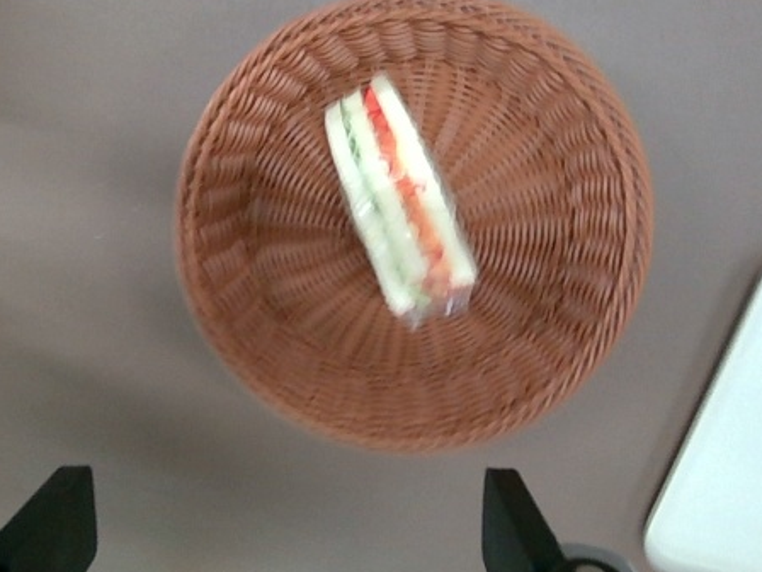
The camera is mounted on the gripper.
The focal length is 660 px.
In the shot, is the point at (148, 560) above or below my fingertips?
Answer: below
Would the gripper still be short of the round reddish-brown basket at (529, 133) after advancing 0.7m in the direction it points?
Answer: no
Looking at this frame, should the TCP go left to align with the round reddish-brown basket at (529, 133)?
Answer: no
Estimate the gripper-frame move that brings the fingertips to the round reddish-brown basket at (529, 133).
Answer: right 0.134m, up 0.093m, forward 0.281m
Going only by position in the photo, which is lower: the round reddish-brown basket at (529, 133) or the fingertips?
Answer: the fingertips
